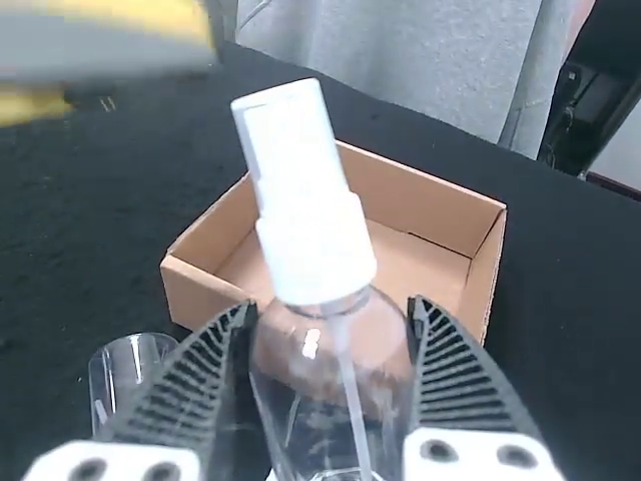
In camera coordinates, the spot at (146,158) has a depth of 35.7 centimeters.
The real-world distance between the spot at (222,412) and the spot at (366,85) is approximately 56.6 centimeters.
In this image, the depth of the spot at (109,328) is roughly 25.6 centimeters.
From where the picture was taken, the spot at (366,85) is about 60.1 centimeters away.
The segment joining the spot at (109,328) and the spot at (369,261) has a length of 20.7 centimeters.
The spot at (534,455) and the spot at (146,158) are 34.3 centimeters apart.
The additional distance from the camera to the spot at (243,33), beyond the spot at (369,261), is 49.6 centimeters.
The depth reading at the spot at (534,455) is 7.4 centimeters.
